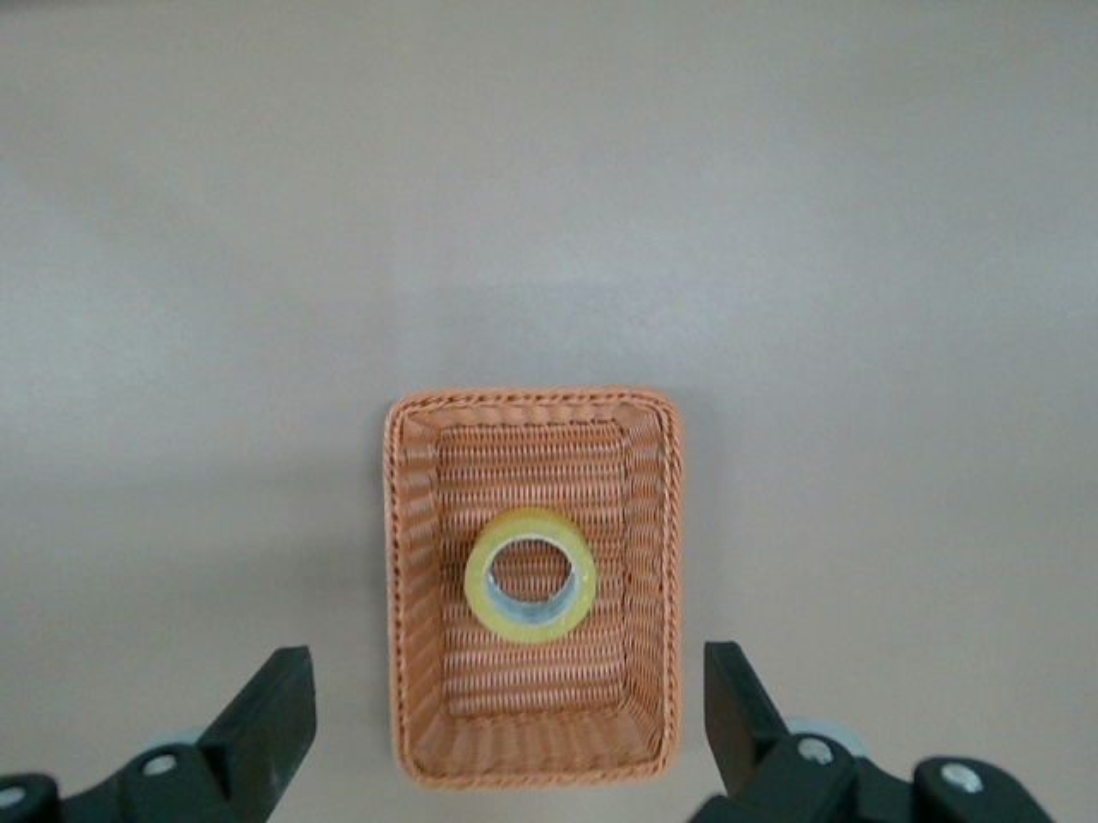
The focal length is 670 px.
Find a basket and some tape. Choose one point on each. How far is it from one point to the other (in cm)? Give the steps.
Basket: pixel (431, 585), depth ≈ 59.7 cm
Tape: pixel (534, 626), depth ≈ 57.5 cm
Difference in the image plane ≈ 9.8 cm
Depth difference = 59.7 − 57.5 = 2.2 cm
Total distance = √(difference in the image plane² + depth difference²) = √(9.8² + 2.2²) = 10.0 cm
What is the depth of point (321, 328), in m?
0.589
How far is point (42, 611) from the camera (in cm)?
59.9
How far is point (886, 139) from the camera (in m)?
0.593
